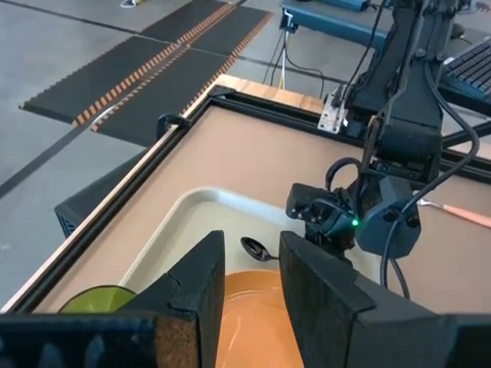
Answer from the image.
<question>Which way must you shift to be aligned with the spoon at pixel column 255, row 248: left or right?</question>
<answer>right</answer>
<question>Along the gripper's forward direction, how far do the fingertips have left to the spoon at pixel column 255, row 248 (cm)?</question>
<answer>38.0 cm</answer>
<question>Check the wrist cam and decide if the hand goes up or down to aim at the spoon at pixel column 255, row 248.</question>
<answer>down</answer>
